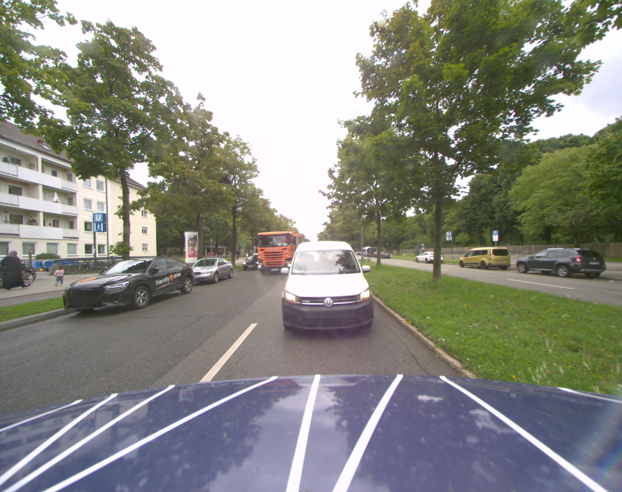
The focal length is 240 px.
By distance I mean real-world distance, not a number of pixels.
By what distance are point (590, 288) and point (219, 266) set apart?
17432mm

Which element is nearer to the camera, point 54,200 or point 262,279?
point 262,279

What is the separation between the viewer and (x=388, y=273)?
520 inches

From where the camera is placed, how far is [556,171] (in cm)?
2847

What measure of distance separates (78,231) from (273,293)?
114 feet

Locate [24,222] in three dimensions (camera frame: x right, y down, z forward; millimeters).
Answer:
(-30263, -2382, 26798)

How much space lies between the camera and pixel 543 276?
14369 millimetres

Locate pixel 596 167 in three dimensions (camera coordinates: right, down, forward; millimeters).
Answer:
(17775, -4832, 14727)

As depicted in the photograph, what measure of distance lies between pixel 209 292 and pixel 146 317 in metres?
4.05

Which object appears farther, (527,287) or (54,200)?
(54,200)

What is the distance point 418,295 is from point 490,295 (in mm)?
2213

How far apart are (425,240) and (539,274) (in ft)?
177

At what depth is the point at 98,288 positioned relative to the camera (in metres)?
6.78

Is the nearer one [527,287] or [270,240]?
[527,287]

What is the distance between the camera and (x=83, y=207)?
31994 millimetres

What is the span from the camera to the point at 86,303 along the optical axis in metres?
6.55

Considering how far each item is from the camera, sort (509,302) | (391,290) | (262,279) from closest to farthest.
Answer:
(509,302), (391,290), (262,279)

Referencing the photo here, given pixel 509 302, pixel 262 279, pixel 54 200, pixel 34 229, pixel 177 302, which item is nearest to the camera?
pixel 509 302

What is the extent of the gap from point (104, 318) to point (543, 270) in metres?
21.5

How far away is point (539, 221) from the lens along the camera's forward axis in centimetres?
2863

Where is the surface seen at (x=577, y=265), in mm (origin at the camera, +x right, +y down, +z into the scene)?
(14366, 1047, 12617)

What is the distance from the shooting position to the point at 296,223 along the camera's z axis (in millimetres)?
71109

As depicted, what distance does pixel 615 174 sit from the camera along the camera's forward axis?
45.4ft
